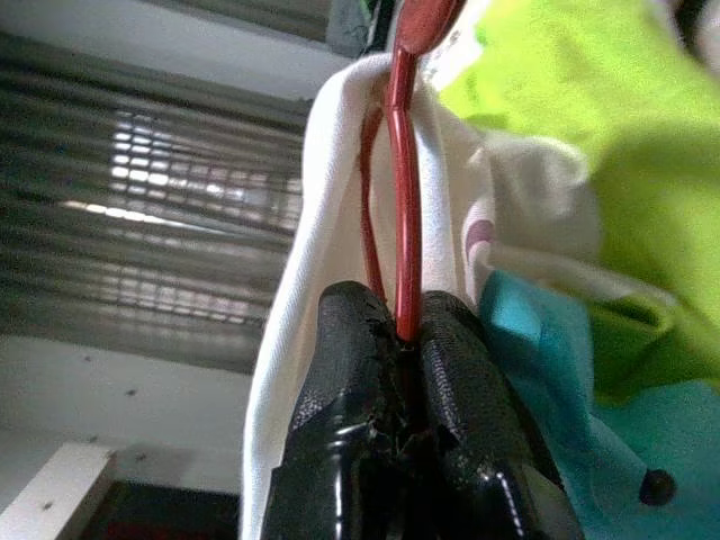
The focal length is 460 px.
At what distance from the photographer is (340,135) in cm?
10.4

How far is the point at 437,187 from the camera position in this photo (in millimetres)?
108

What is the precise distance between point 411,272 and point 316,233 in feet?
0.090

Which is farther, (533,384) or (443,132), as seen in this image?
(443,132)

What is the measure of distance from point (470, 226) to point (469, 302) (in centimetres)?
2.3

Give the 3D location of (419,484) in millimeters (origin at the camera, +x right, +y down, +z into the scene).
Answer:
(8, 28, 59)

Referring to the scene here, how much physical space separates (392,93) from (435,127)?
0.73 inches

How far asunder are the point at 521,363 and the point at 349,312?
1.53 inches

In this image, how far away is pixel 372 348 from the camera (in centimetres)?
6.9

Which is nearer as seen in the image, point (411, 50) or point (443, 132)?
point (411, 50)

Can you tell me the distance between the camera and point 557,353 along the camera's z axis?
8.8cm

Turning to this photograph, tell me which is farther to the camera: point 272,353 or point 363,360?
point 272,353

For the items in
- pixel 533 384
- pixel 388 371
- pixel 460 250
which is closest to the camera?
pixel 388 371

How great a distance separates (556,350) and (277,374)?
0.059 metres

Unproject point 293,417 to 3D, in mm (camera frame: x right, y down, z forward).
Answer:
(-9, 22, 66)

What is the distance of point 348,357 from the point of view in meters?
0.067

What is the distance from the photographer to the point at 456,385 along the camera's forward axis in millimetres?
66

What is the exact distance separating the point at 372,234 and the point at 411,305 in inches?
1.49

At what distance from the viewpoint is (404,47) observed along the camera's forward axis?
0.285ft

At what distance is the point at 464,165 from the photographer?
123mm

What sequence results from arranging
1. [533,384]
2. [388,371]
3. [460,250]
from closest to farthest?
1. [388,371]
2. [533,384]
3. [460,250]

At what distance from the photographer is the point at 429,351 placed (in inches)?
2.88

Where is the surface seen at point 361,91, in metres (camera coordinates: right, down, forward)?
(0.001, -0.041, 0.106)
